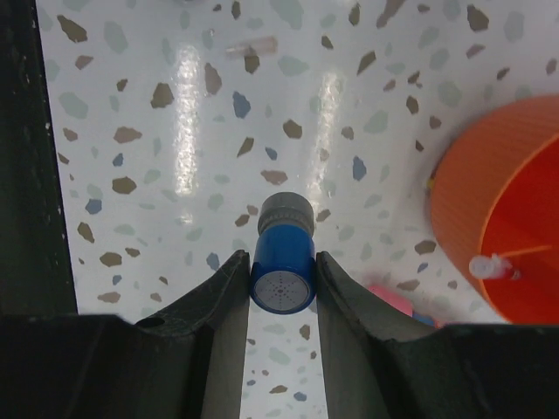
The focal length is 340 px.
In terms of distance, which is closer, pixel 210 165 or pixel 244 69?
pixel 244 69

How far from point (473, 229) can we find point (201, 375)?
0.621ft

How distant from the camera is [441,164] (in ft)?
0.835

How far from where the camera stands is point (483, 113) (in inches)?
10.17

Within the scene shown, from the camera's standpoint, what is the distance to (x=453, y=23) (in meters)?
0.234

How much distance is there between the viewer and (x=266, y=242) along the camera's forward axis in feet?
0.475

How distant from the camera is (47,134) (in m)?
0.253

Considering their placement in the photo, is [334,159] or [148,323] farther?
[334,159]

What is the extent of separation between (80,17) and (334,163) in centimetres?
20.2

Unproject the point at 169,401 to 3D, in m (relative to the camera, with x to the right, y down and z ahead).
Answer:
(-0.017, 0.027, 0.049)

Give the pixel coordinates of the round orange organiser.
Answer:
(498, 218)

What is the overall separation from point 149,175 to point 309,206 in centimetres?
15.2

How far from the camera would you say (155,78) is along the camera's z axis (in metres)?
0.242

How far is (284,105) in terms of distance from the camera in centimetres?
25.2

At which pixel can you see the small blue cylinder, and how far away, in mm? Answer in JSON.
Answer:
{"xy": [283, 260], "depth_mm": 131}

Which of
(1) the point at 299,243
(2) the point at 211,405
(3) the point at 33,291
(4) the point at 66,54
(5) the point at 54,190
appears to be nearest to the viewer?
(2) the point at 211,405

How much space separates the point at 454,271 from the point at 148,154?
28.2 centimetres

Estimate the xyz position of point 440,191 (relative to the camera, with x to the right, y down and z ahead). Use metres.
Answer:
(0.111, -0.017, 0.247)

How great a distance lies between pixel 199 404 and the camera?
0.200ft
